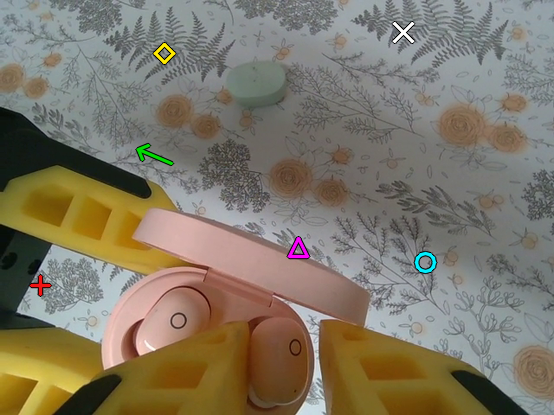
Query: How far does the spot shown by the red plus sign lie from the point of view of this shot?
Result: Approximately 32.7 centimeters.
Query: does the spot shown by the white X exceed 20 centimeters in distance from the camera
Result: Yes.
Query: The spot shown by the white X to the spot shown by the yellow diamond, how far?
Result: Approximately 26.5 centimeters.
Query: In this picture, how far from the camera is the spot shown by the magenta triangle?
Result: Approximately 31.1 centimeters.
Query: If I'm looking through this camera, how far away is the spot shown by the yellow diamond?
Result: Approximately 38.2 centimeters.
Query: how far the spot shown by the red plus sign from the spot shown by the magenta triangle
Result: Approximately 25.5 centimeters.
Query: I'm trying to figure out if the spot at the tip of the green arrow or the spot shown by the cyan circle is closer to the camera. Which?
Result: The spot shown by the cyan circle.
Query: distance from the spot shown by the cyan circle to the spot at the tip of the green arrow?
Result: Approximately 30.3 centimeters.
